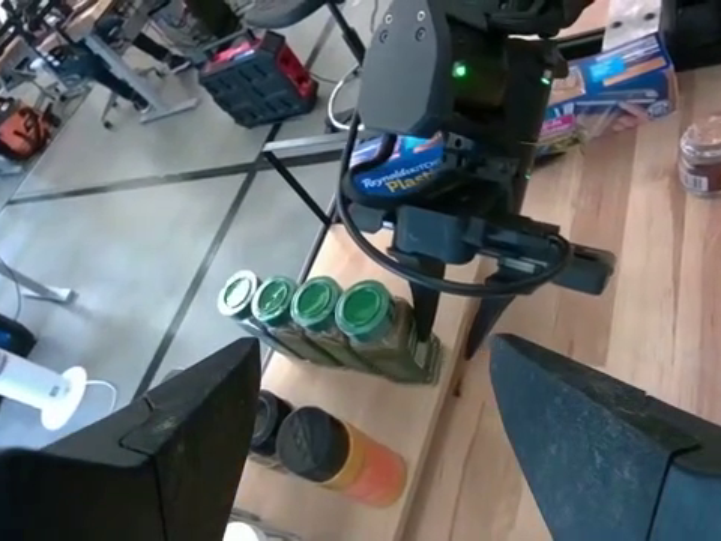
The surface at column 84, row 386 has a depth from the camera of 85.8 inches.
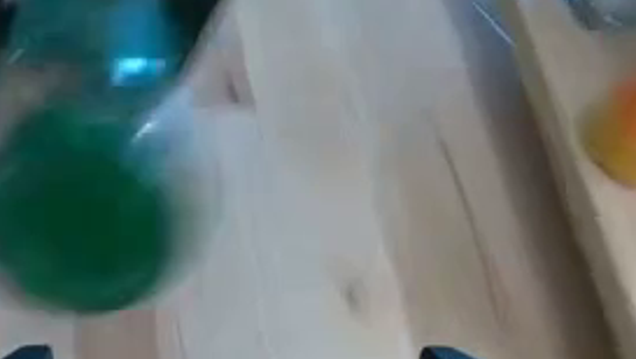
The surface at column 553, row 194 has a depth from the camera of 14.8 inches.
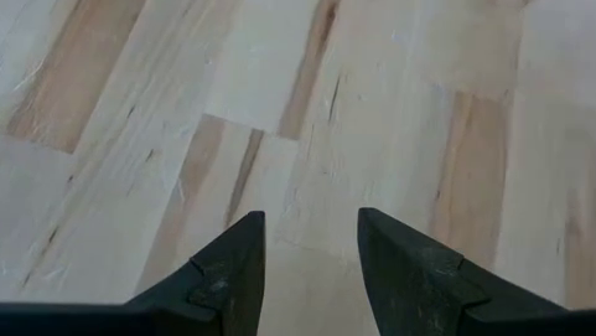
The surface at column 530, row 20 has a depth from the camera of 8.1 inches.
